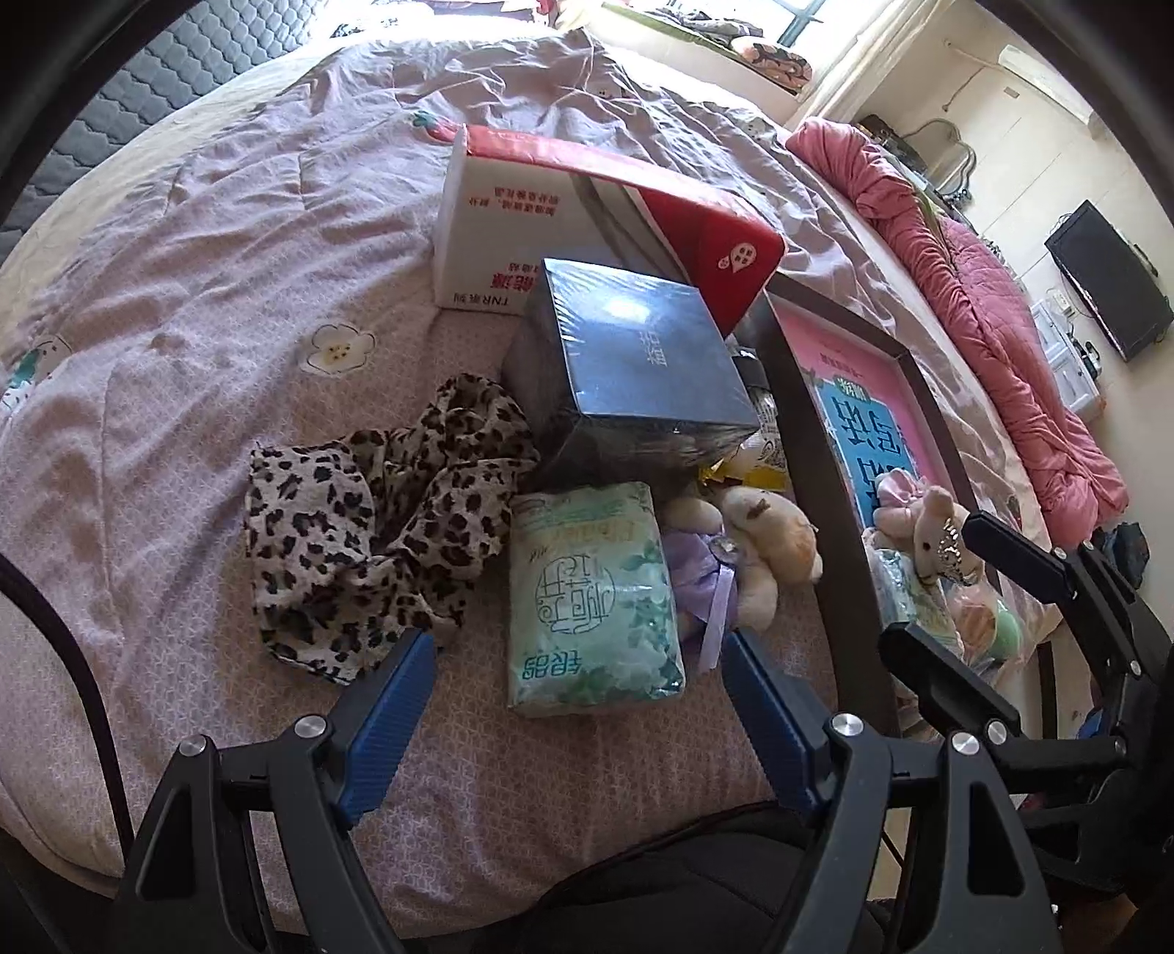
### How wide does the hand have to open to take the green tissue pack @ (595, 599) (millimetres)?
50 mm

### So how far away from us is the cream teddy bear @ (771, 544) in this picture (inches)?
6.7 in

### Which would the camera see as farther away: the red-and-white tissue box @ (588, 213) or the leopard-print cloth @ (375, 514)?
The red-and-white tissue box

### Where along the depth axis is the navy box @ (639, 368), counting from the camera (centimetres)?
14.1 cm

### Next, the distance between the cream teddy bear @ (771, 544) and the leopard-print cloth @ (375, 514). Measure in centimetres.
14.8 cm

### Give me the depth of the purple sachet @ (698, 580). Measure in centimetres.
15.7 cm

